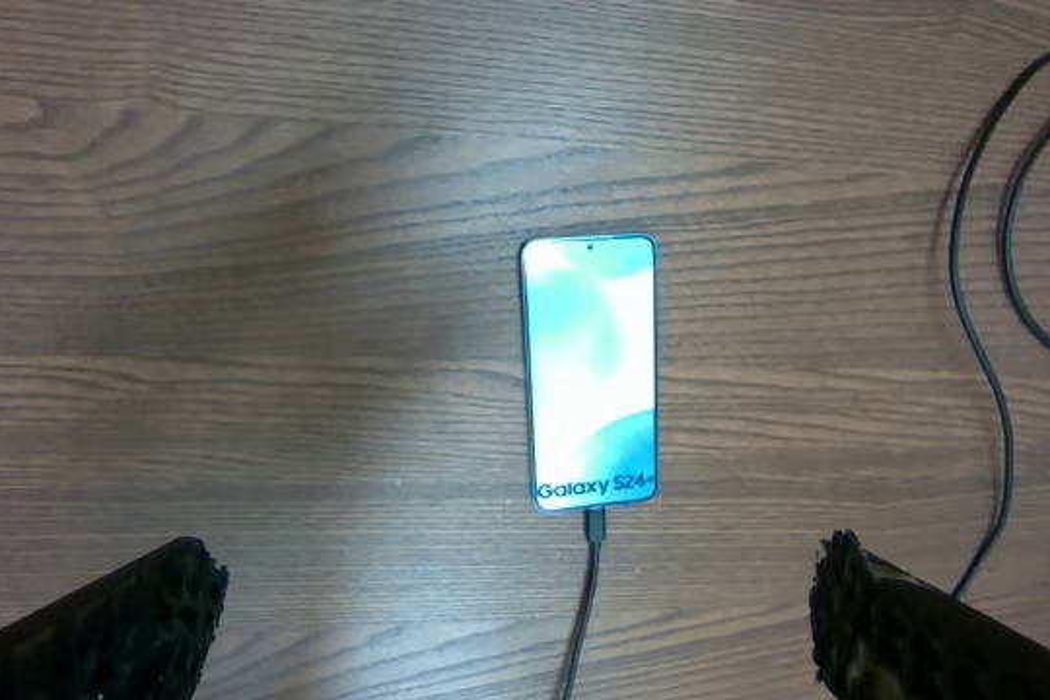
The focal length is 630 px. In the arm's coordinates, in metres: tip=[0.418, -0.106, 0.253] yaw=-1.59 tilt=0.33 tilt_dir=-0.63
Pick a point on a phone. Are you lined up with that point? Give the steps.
Phone: at (590, 370)
Spot straight below the gripper: (431, 327)
Error right in the picture ~ 0.087 m
Error up in the picture ~ -0.024 m
Picture right, in the arm's axes = (cos(yaw), sin(yaw)) = (cos(-1.59), sin(-1.59)) = (-0.019, -1.000)
Picture up, in the arm's axes = (-sin(yaw), cos(yaw)) = (1.000, -0.019)
Move = error right * picture right + error up * picture up = 0.087 * (-0.019, -1.000) + (-0.024) * (1.000, -0.019) = (-0.026, -0.087) m
Goal = tip + move = (0.418, -0.106) + (-0.026, -0.087) = (0.392, -0.193) m
Distance to move = sqrt((-0.026)**2 + (-0.087)**2) = 0.091 m
Lined up (within 0.02 m)? 0.091 >= 0.02, so no
